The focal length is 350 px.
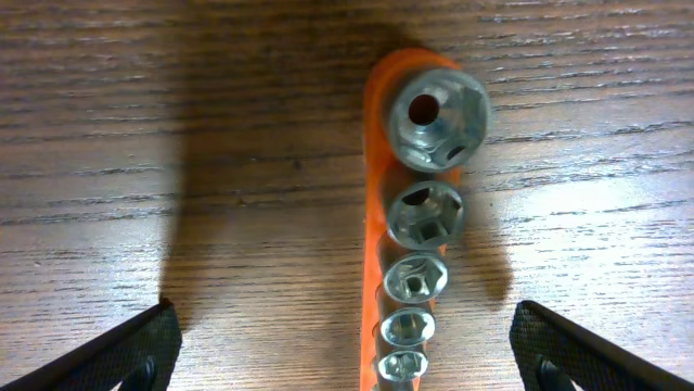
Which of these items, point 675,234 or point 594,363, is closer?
point 594,363

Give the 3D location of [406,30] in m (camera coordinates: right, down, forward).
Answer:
(0.011, -0.031, 0.066)

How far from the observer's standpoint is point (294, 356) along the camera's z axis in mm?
107

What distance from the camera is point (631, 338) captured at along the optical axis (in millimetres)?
110

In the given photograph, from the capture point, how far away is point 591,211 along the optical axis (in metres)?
0.087

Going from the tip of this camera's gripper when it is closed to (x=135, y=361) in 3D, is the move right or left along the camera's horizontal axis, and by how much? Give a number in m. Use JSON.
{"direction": "left", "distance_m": 0.046}

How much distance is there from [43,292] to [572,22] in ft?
0.455

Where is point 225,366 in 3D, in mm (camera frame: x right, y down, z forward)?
(-38, 53, 108)

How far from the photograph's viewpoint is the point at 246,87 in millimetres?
70

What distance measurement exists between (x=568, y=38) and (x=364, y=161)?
1.83 inches

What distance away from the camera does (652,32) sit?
68 millimetres

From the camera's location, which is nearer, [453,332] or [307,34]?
[307,34]

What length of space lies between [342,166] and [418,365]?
1.91 inches

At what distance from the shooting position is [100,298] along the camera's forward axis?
0.093m

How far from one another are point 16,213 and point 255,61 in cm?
6.7

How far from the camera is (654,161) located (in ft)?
0.266

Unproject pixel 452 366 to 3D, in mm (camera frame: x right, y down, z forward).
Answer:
(34, 55, 113)

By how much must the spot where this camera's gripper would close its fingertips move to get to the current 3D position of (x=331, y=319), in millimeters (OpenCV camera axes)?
(-4, 2, 5)

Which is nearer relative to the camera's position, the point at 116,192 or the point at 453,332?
the point at 116,192

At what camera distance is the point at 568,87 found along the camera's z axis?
0.073 meters

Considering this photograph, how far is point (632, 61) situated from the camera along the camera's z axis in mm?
71

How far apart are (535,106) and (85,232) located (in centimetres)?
10.7

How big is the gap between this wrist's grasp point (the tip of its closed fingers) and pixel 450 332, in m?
0.034

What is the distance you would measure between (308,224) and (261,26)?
0.143 feet

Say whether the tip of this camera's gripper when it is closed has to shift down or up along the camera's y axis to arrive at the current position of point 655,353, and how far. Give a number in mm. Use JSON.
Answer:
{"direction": "down", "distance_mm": 18}
